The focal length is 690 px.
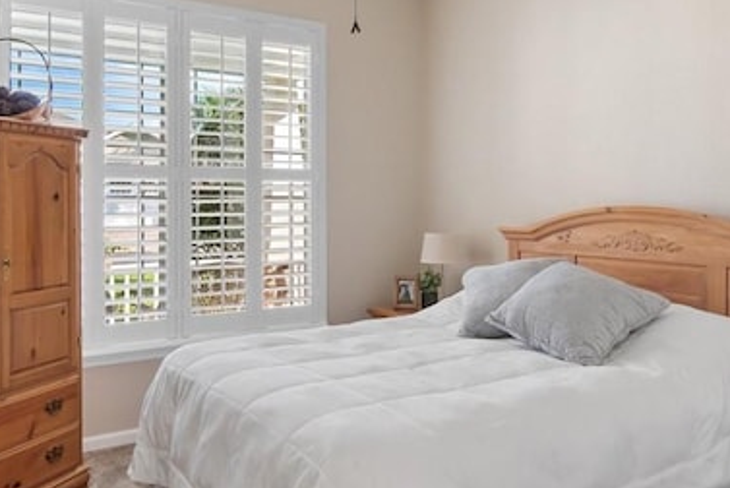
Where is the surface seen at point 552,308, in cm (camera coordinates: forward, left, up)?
(262, -70, -24)

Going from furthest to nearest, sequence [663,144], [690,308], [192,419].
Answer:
1. [663,144]
2. [690,308]
3. [192,419]

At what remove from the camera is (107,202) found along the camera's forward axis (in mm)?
3582

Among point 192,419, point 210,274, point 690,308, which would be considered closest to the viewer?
point 192,419

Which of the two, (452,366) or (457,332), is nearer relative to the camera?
(452,366)

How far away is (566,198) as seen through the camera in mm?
3792

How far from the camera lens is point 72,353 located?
3.09 metres

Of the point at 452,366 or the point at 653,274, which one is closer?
the point at 452,366

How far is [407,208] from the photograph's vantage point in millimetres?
4775

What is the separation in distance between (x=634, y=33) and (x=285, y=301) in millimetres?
2457

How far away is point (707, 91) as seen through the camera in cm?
310

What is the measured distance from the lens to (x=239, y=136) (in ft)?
13.1

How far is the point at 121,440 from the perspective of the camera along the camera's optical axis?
3.72 m

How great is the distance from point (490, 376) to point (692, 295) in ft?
4.15

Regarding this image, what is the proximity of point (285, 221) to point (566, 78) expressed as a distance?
6.00ft

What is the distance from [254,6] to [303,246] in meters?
1.49

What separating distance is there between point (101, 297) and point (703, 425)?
9.20 feet

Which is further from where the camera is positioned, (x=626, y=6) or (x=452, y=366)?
(x=626, y=6)

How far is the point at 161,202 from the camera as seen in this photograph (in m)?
3.75

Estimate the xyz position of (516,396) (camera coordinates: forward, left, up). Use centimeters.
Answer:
(203, -43, -43)

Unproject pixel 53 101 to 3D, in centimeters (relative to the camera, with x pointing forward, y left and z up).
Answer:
(339, 157, 72)

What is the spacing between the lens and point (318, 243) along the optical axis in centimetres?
437

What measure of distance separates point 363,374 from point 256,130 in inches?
85.7
